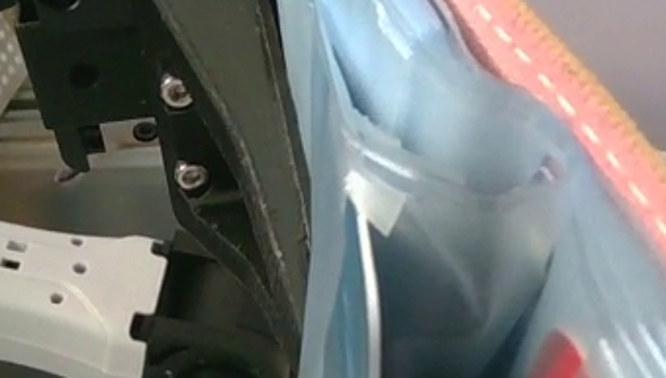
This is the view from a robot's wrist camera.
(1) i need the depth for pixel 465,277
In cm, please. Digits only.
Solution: 7.7
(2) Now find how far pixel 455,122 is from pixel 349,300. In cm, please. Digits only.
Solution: 2.2
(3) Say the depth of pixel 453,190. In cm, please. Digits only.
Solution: 7.4
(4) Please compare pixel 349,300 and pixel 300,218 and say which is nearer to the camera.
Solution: pixel 349,300
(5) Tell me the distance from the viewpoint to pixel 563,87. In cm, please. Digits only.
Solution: 6.7
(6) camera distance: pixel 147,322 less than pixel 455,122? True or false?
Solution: False.
